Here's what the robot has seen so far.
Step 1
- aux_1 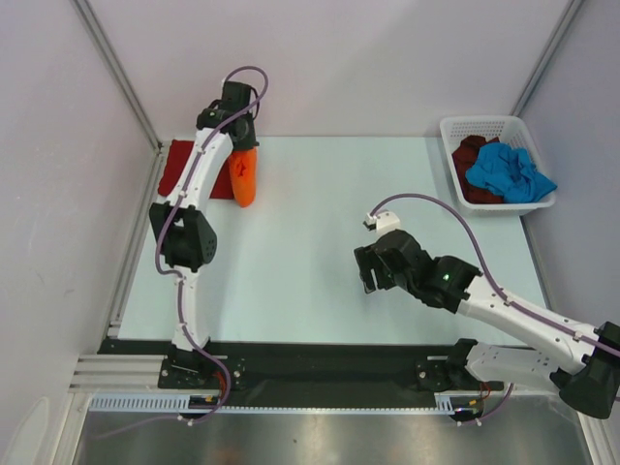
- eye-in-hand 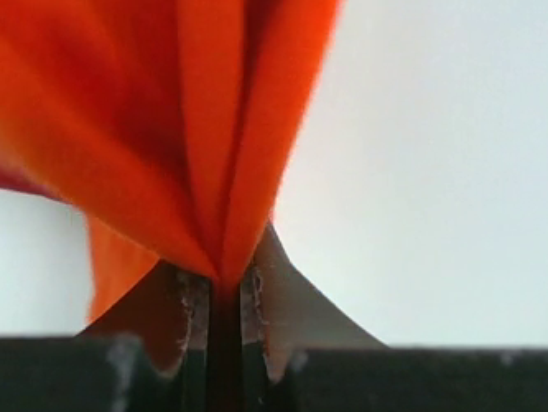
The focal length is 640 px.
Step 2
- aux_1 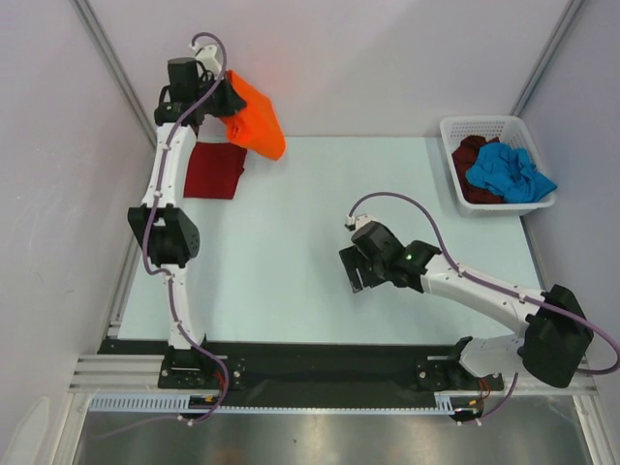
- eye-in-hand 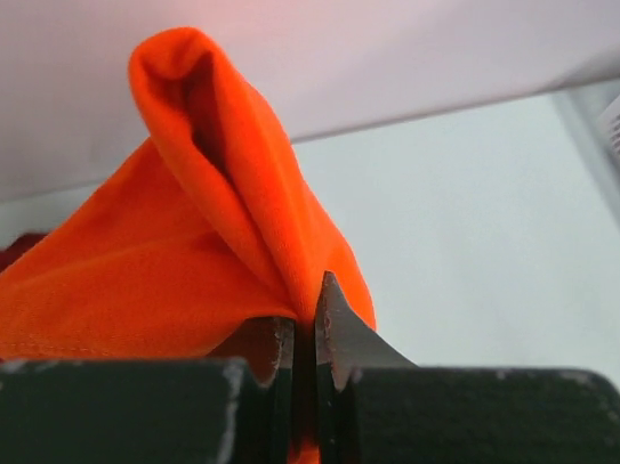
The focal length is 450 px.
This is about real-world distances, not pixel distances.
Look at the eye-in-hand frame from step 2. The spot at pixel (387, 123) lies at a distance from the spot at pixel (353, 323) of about 47.4cm.
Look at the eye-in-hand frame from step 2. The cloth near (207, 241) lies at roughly 11.9cm from the camera.
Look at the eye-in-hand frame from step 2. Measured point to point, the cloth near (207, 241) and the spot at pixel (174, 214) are 1.6cm apart.
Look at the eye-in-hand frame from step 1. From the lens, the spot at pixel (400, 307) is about 35.4cm away.
